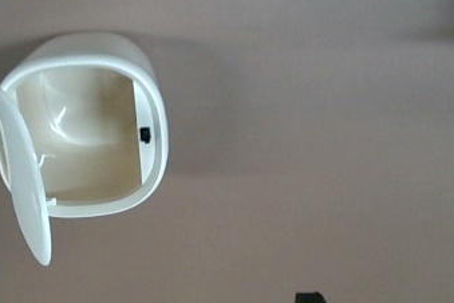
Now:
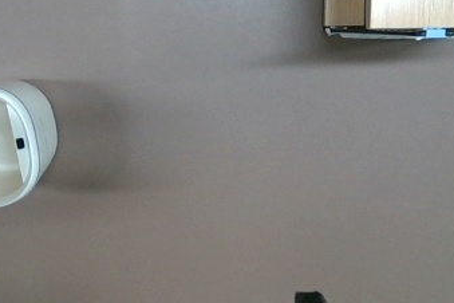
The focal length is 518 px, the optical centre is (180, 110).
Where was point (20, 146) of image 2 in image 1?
[145, 139]
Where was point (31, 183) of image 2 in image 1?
[156, 185]
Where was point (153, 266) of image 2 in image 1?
[246, 258]
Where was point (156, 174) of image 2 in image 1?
[266, 158]
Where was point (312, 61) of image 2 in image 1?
out of view
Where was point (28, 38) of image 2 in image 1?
out of view
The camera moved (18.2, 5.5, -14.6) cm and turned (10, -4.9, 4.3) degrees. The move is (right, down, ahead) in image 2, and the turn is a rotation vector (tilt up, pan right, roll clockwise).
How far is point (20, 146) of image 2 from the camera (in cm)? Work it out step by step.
In image 1: (145, 139)
Lens distortion: small
Corrected for the turn = (145, 139) rotated by (-10, 4.9, -4.3) degrees = (195, 232)
Shift in x = 195 − 20 = 175 px
Pixels from centre = 195 − 180 = 15 px
Depth = (focal length × move right − pixels from centre × move ahead) / shift = (518 × 18.2 − 15 × (-14.6)) / 175 = (9427.6 − (-219)) / 175 = 9646.6 / 175 = 55.1 cm
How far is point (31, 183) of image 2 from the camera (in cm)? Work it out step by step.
In image 1: (156, 185)
Lens distortion: small
Corrected for the turn = (156, 185) rotated by (-10, 4.9, -4.3) degrees = (210, 281)
Shift in x = 210 − 31 = 179 px
Pixels from centre = 210 − 180 = 30 px
Depth = (focal length × move right − pixels from centre × move ahead) / shift = (518 × 18.2 − 30 × (-14.6)) / 179 = (9427.6 − (-438)) / 179 = 9865.6 / 179 = 55.1 cm
